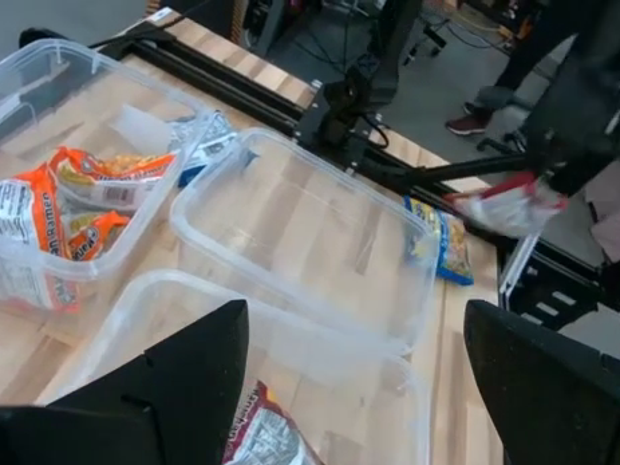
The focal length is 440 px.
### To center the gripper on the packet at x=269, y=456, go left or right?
left

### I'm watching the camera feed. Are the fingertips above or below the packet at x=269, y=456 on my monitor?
above

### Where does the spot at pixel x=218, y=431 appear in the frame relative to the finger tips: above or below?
below

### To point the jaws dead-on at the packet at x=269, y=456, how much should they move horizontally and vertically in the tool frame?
left: 5.2 cm, then down: 23.9 cm

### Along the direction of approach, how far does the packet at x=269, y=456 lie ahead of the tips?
18.7 cm

